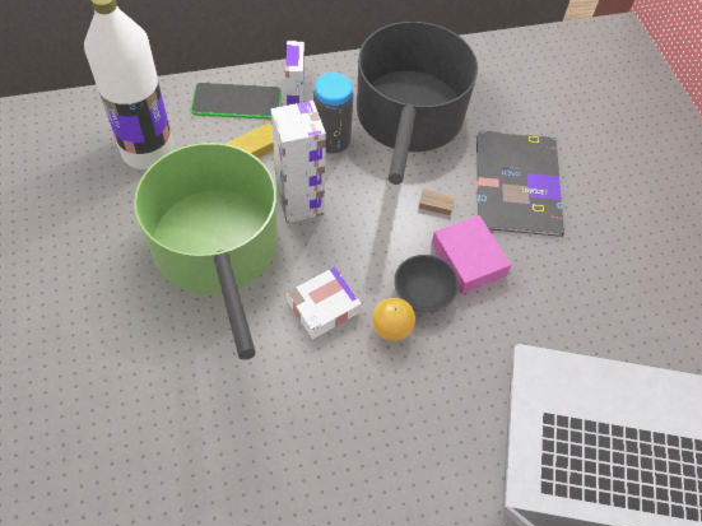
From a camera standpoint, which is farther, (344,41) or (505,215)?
(344,41)

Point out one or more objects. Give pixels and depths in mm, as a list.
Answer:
- bowl [426,283]: 1123 mm
- pot [209,219]: 1166 mm
- laptop [647,470]: 980 mm
- jar [335,110]: 1153 mm

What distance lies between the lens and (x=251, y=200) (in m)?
1.19

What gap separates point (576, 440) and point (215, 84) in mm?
843

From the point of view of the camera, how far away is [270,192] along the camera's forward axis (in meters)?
1.11

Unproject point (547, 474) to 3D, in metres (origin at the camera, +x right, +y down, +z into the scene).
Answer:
(0.259, 0.279, 0.970)

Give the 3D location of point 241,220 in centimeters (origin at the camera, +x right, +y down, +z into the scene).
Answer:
(-17.4, -6.7, 116.7)

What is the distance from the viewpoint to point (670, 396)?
1.03 m

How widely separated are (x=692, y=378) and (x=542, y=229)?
12.33 inches

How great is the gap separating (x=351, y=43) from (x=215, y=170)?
0.69 m

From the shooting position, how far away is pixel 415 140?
123.4 cm

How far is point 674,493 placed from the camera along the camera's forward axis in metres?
0.96

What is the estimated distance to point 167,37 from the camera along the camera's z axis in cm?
156.4

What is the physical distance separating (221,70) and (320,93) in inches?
11.38

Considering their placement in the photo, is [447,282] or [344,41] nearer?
[447,282]

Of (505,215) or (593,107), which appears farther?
(593,107)

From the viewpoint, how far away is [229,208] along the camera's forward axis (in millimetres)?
1179

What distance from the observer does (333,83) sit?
1.15m
